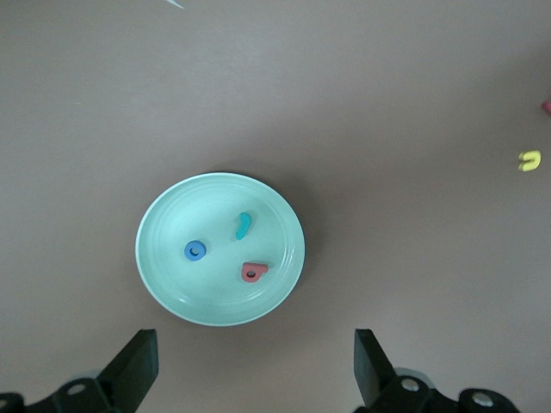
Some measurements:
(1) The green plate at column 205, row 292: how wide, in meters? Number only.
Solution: 0.197
